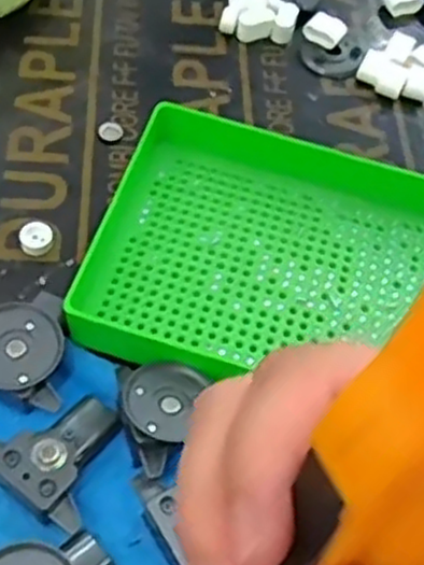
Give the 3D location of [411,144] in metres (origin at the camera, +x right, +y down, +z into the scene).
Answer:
(0.124, -0.086, 0.513)

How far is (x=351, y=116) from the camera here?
0.517 m

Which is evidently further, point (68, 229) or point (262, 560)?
point (68, 229)

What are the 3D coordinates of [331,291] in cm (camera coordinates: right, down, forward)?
(6.2, 0.4, 42.8)

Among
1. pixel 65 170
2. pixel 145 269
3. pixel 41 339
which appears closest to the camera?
pixel 41 339

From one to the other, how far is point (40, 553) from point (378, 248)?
23.7cm

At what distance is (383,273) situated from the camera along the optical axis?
439 mm

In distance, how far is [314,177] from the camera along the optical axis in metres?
0.462

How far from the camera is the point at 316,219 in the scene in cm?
45.4

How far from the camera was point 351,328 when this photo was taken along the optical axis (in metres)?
0.417

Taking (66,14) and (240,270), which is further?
(66,14)

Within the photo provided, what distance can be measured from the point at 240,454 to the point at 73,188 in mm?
325

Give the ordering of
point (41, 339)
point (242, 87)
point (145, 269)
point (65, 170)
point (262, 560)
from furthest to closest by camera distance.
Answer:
point (242, 87) > point (65, 170) > point (145, 269) > point (41, 339) > point (262, 560)

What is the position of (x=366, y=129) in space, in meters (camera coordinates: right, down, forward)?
(0.097, -0.096, 0.513)

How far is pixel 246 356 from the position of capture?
0.405m

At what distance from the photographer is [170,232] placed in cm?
43.9

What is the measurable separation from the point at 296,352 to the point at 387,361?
47 mm

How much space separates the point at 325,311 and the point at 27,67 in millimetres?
253

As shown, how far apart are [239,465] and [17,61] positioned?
423 mm

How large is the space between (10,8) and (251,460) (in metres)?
0.435

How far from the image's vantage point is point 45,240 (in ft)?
1.433

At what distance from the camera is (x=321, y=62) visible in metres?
0.544

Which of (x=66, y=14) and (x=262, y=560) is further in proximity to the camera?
(x=66, y=14)
